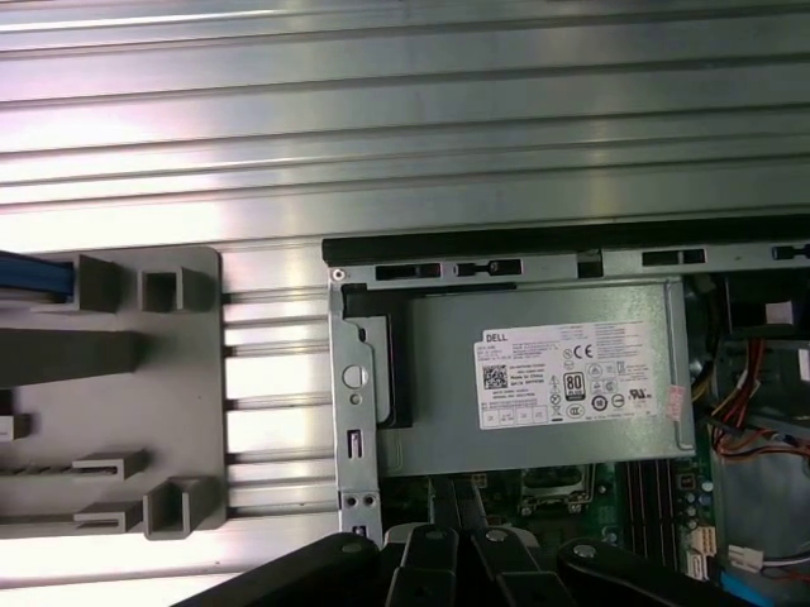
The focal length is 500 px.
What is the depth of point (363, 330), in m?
0.20
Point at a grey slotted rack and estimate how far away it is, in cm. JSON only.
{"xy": [196, 380], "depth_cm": 36.8}
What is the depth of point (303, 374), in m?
0.37
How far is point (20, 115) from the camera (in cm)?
38.1
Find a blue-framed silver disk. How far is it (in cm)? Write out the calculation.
Pixel: (25, 276)
Endpoints: (33, 291), (39, 258)
Size in the image = √((39 − 33)² + (291 − 258)²) = 34 px
Physical size ≈ 2.0 cm
Depth = focal length × physical size ÷ size in the image = 500 × 2.0 ÷ 34 = 29.4 cm
